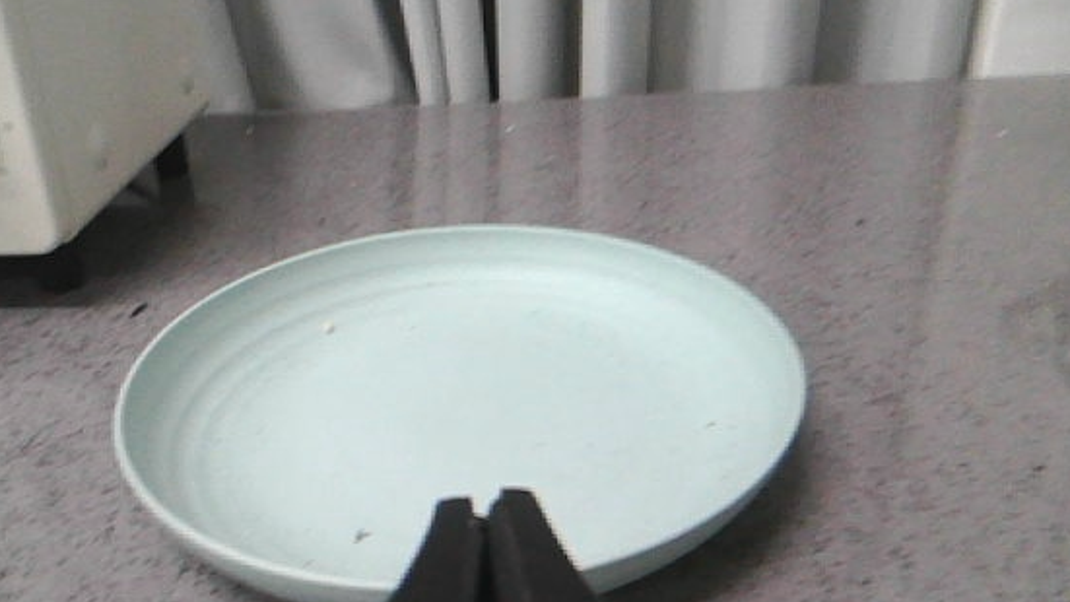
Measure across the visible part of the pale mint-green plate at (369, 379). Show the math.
Physical size ≈ 19.0 cm
Opposite edges: (118, 452), (803, 378)
Size in the image = √((803 - 118)² + (452 - 378)²) = 689 px
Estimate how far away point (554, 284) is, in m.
0.369
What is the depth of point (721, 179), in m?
0.496
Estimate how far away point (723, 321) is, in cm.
32.3
